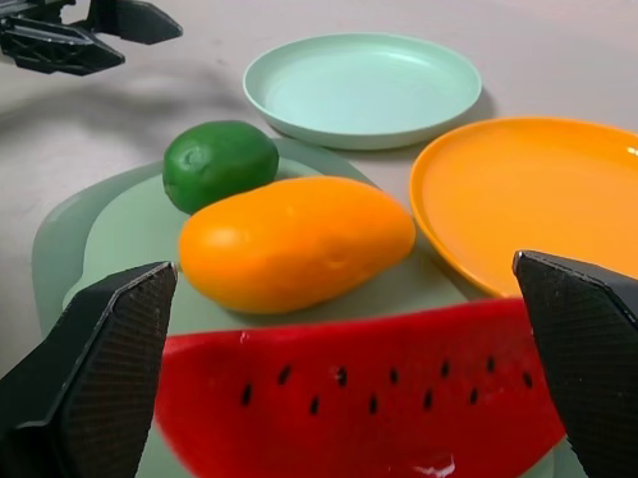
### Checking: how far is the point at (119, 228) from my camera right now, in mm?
About 275 mm

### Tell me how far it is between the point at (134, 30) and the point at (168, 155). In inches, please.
About 6.9 in

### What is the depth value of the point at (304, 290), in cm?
About 21.0 cm

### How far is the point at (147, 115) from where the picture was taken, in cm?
About 38.6 cm

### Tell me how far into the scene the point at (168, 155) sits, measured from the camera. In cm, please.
About 26.6 cm

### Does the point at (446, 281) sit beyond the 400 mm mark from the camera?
No

